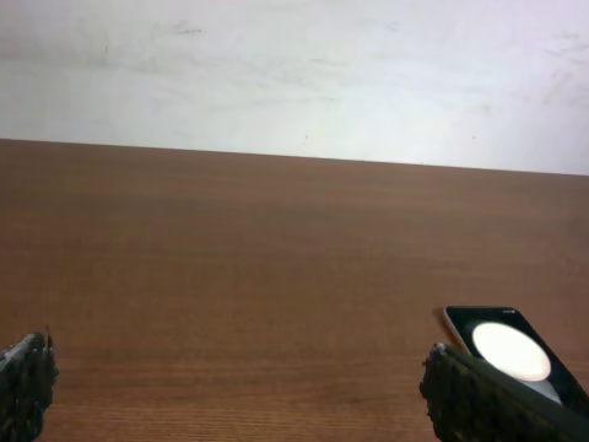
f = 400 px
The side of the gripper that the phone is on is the right.
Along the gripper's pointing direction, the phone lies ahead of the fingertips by 0.188 m.
